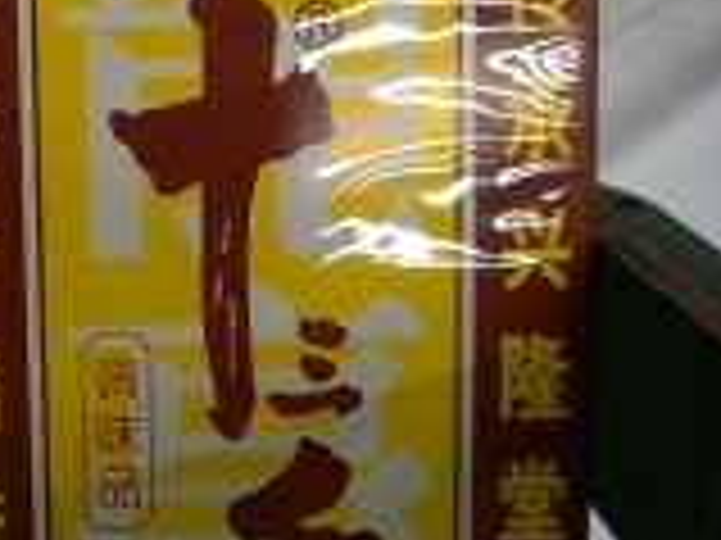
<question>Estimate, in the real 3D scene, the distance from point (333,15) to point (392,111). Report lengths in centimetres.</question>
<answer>0.9 centimeters</answer>
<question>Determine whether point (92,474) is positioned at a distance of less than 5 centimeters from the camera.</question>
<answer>no</answer>
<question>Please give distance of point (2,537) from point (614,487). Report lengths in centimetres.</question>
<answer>4.8 centimeters</answer>
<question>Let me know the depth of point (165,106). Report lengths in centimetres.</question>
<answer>7.3 centimeters</answer>
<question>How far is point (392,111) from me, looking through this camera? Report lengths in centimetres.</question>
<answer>7.7 centimeters</answer>
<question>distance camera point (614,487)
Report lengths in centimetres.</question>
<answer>8.5 centimeters</answer>
